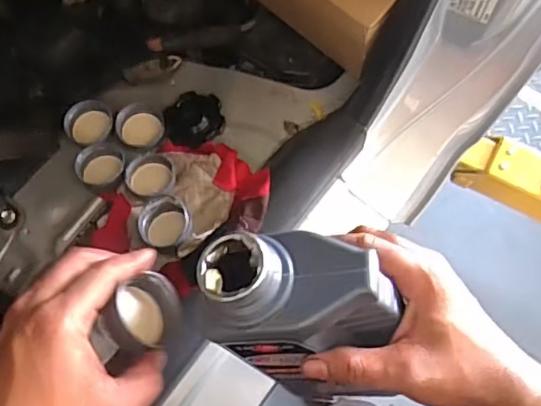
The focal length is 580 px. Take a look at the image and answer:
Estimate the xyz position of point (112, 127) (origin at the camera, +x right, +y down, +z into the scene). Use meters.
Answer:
(-0.165, -0.079, 0.599)

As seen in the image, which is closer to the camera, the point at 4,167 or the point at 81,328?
the point at 81,328

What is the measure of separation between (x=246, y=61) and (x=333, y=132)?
0.533 feet

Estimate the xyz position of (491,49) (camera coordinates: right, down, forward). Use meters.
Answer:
(0.201, -0.140, 0.549)

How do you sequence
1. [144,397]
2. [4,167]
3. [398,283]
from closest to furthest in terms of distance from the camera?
[144,397] < [398,283] < [4,167]

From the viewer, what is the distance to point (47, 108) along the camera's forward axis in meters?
0.616

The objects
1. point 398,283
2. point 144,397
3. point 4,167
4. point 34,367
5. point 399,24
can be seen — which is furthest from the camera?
point 4,167

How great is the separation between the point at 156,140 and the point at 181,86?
0.079 meters

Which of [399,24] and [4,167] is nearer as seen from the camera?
[399,24]

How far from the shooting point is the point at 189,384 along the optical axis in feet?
1.754

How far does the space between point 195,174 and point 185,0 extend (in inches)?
9.19

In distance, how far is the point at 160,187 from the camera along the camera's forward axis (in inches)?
22.60

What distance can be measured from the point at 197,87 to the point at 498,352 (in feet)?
1.355

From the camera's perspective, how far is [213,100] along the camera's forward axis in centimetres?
61.3

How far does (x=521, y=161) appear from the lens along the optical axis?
127.7 cm

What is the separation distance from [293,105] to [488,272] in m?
0.975

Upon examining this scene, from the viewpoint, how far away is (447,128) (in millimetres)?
608

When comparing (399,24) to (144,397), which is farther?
(399,24)

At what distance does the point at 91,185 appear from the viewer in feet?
1.946

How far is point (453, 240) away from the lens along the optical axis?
1.419 meters

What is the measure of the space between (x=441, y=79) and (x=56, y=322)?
1.417 feet

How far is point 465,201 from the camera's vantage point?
1.416 meters

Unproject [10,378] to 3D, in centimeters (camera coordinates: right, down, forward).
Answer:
(-13.6, 9.2, 29.5)
